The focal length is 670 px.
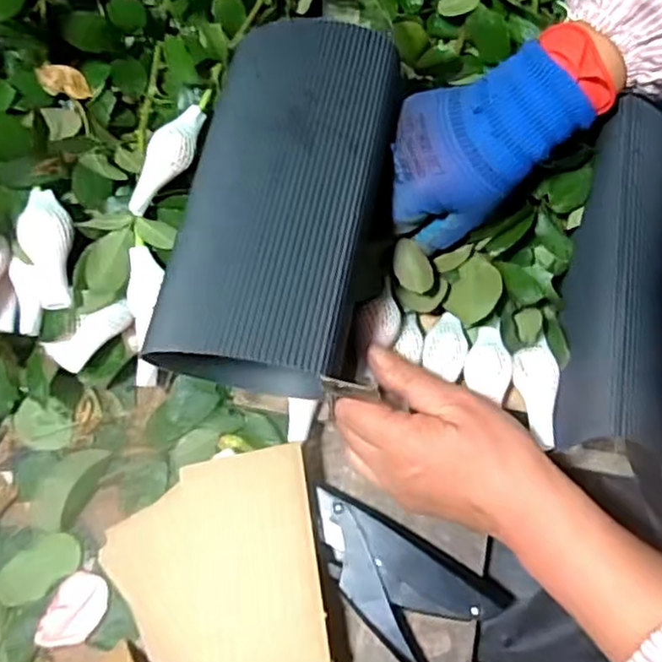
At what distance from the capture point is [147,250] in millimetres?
474

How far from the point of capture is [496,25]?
469 mm

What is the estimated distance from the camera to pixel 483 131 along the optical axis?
0.39 metres

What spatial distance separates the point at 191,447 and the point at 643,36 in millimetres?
416

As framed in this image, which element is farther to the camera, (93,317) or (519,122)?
(93,317)

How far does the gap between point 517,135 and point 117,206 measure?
0.29m

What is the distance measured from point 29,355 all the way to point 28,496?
0.10 meters

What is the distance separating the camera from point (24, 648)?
1.651ft

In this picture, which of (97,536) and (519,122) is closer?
(519,122)

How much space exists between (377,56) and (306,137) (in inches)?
2.81

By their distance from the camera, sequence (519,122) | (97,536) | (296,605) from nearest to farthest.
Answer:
(519,122), (296,605), (97,536)

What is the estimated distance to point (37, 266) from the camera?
18.71 inches

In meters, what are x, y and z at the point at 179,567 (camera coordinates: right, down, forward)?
(-0.093, 0.144, 0.479)

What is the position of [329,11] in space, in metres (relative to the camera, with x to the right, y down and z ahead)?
(-0.002, -0.286, 0.560)

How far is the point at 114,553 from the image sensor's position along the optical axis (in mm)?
497

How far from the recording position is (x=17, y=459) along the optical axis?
1.748ft

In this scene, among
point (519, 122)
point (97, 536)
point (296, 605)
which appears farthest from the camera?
point (97, 536)

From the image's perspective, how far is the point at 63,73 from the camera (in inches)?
19.55

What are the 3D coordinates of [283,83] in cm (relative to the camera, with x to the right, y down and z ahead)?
(-2.8, -14.8, 38.2)

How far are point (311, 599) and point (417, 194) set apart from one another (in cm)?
26.1

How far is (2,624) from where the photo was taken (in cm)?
50.6

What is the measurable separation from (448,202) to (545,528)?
0.635 feet

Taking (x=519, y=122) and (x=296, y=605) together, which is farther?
(x=296, y=605)
